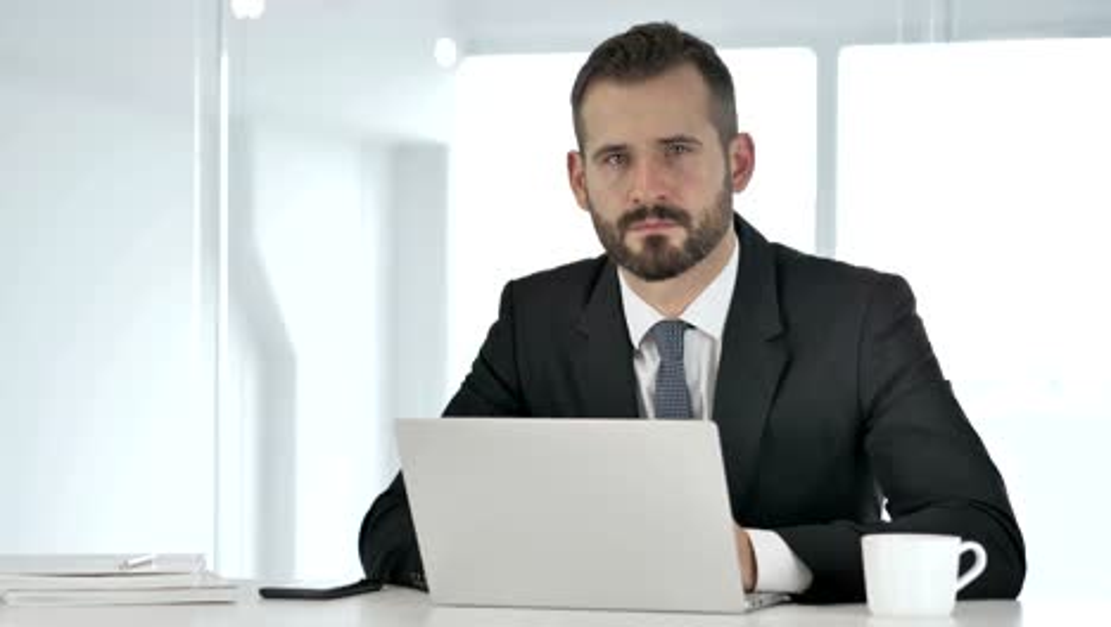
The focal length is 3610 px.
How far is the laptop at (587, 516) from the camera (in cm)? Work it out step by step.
Edge pixels: (397, 423), (779, 598)
True size ~ 42.6 cm
Apparent size = sqrt((779 - 397)**2 + (598 - 423)**2) = 420 px
Distance from the camera = focal length * true size / apparent size = 3610 * 42.6 / 420 = 366.2 cm
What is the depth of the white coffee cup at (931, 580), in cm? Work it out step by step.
Edge pixels: (862, 565), (987, 565)
True size ~ 12.7 cm
Apparent size = 987 - 862 = 125 px
Distance from the camera = focal length * true size / apparent size = 3610 * 12.7 / 125 = 366.8 cm
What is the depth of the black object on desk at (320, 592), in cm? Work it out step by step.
Edge pixels: (259, 595), (382, 586)
True size ~ 13.8 cm
Apparent size = sqrt((382 - 259)**2 + (595 - 586)**2) = 123 px
Distance from the camera = focal length * true size / apparent size = 3610 * 13.8 / 123 = 405.0 cm
